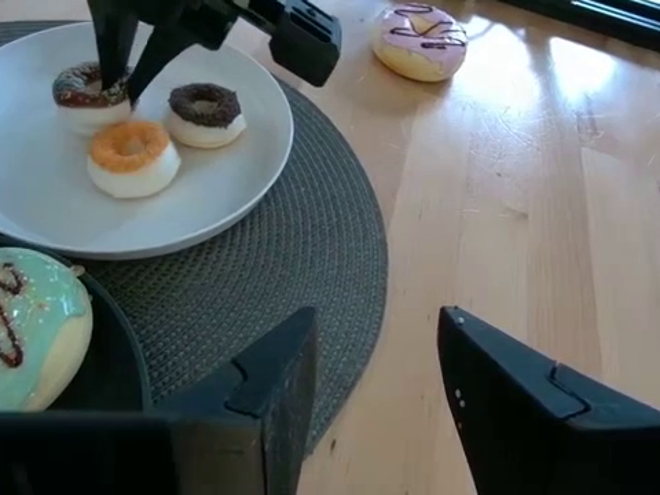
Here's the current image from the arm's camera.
From the camera's view, which of right or left makes the statement 'the pink donut seen at <421, 40> lies to the ___ of the sprinkled chocolate donut seen at <204, 103>' untrue?
Left
If this photo were mirrored horizontally, would the pink donut seen at <421, 40> appear to the right or left of the sprinkled chocolate donut seen at <204, 103>?
Left
Suppose another picture is butted against this photo's left edge. Is the white plate seen at <8, 158> nearer that shared border than the opposite edge?
Yes
If a hook dragged the white plate seen at <8, 158> horizontally until it lined up with the picture's centre, would it move left or right?
Right
If someone blew on the black plate seen at <109, 387> from the side facing away from the middle of the photo, which way would it drift in the image, right or left?
Right
To set a cup down as far from the black plate seen at <109, 387> as possible, which side of the image should it go on, left or right?
Right
